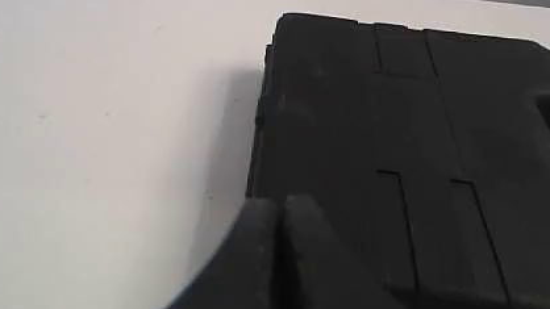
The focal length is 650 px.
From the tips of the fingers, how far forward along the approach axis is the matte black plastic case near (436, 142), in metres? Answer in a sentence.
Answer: The forward offset of the matte black plastic case near (436, 142) from the gripper's fingertips along the approach axis is 0.222 m.
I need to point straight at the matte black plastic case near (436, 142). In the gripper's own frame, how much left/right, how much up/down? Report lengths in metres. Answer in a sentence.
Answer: The in-plane displacement from the gripper axis to the matte black plastic case near (436, 142) amounts to 0.087 m right and 0.076 m down.
